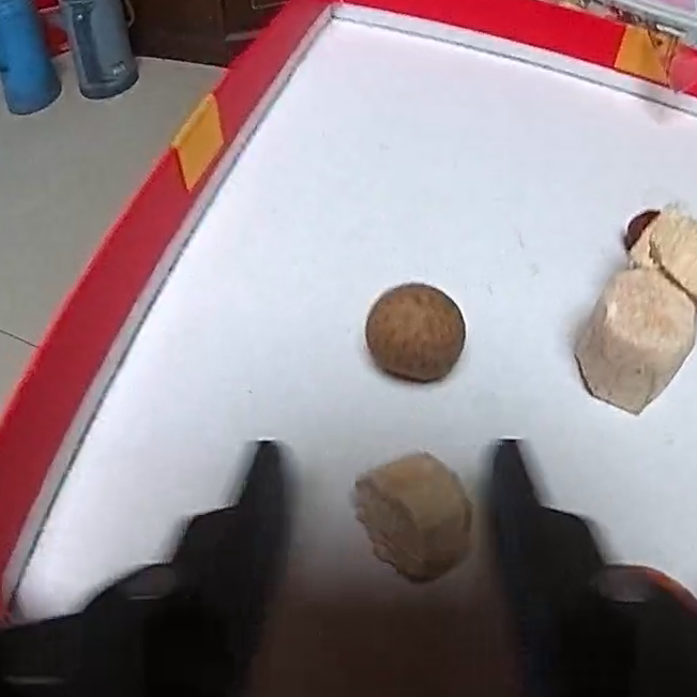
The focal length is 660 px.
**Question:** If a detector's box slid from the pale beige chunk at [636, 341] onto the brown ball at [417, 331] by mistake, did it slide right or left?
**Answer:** Left.

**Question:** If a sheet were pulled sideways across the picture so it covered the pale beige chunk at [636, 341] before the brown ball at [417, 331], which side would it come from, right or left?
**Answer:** Right.

